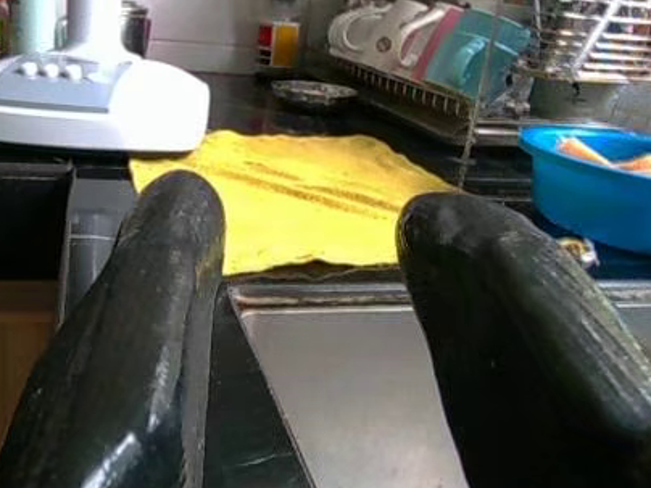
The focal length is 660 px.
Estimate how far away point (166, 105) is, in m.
0.535
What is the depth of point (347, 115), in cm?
75.6
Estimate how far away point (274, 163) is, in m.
0.542
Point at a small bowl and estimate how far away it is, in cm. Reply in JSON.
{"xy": [311, 97], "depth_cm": 77.0}
